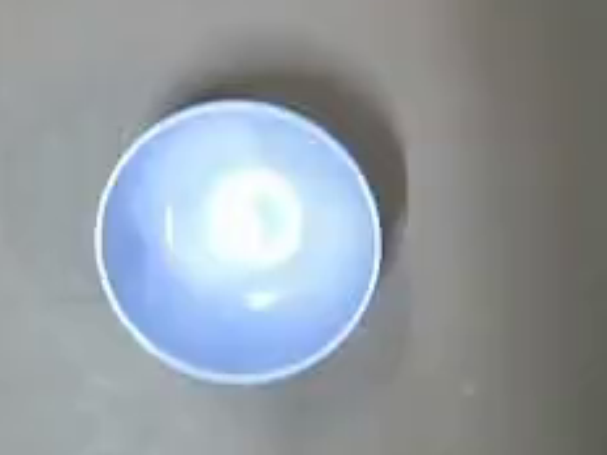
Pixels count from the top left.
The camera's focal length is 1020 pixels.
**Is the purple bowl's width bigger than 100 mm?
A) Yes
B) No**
A

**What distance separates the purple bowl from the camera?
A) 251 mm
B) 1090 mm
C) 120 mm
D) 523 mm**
D

